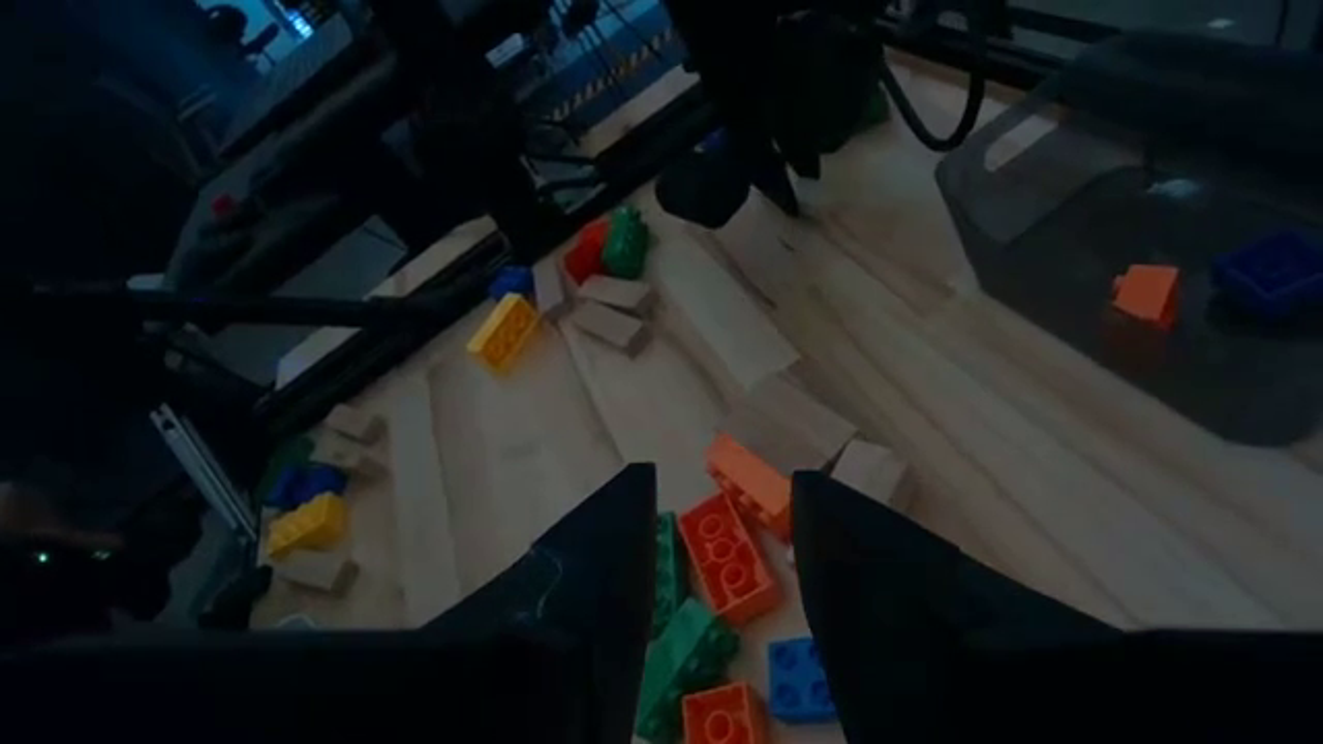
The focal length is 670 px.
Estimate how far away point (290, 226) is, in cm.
92.8
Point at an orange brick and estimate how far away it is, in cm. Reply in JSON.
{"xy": [751, 482], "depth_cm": 35.7}
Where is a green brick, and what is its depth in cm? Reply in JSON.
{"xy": [695, 647], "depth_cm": 31.5}
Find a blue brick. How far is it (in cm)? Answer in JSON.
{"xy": [801, 703], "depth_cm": 29.0}
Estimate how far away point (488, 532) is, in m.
0.472
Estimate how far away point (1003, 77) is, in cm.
50.1
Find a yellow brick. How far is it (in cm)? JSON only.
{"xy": [507, 329], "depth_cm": 58.0}
